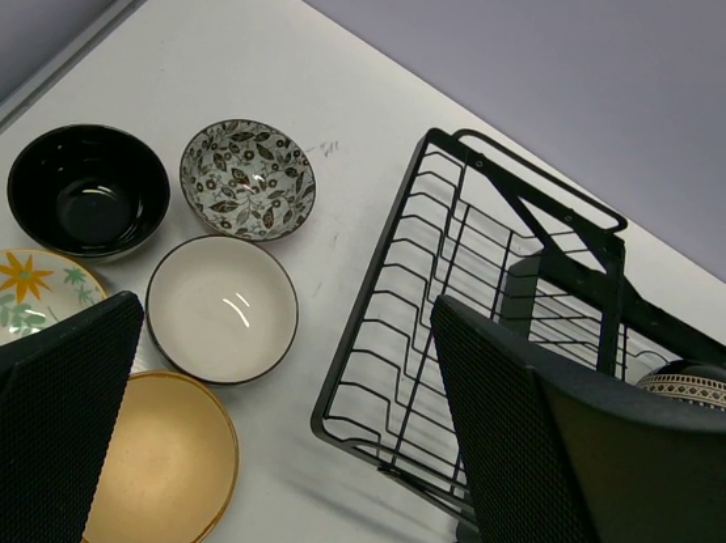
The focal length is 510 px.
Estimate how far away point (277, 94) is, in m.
0.55
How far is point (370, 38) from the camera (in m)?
0.63
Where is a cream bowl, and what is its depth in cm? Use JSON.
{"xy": [220, 306], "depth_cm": 42.6}
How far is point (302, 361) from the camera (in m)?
0.45
